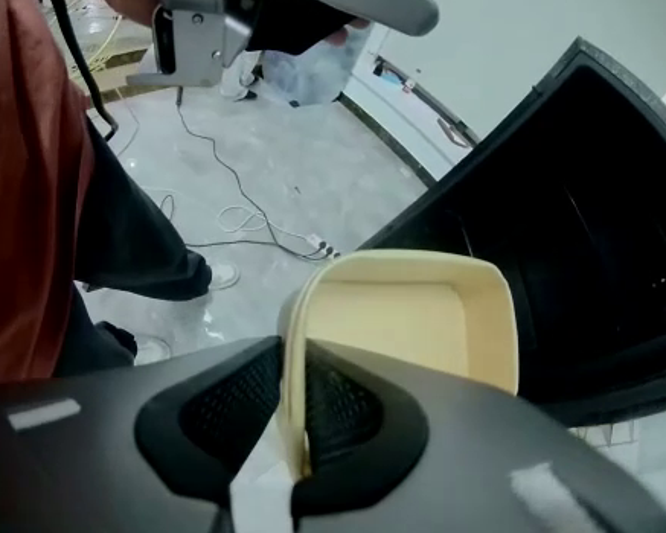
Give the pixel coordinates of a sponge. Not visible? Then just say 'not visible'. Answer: not visible
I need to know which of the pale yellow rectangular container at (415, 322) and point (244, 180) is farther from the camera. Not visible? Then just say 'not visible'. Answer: In terms of distance to the camera, between the pale yellow rectangular container at (415, 322) and point (244, 180) the larger belongs to point (244, 180).
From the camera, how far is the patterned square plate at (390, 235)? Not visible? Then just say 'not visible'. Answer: not visible
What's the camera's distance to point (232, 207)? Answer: From the viewpoint of this photo, point (232, 207) is 94.0 cm away.
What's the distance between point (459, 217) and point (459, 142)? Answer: Point (459, 142) lies at a distance from point (459, 217) of about 134.8 cm.
